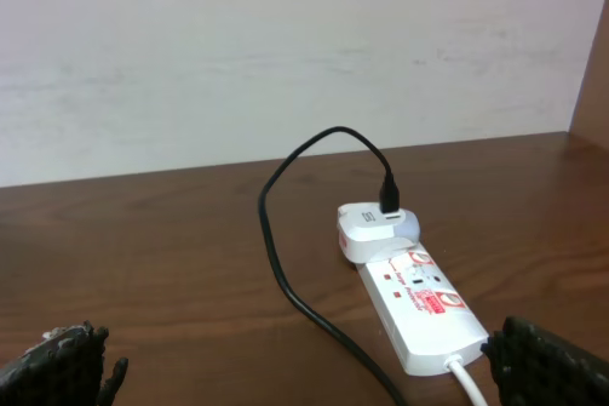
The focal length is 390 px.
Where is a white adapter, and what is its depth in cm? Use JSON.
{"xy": [436, 333], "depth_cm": 27.9}
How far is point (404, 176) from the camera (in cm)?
55.3
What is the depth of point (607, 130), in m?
0.591
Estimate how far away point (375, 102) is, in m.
0.610
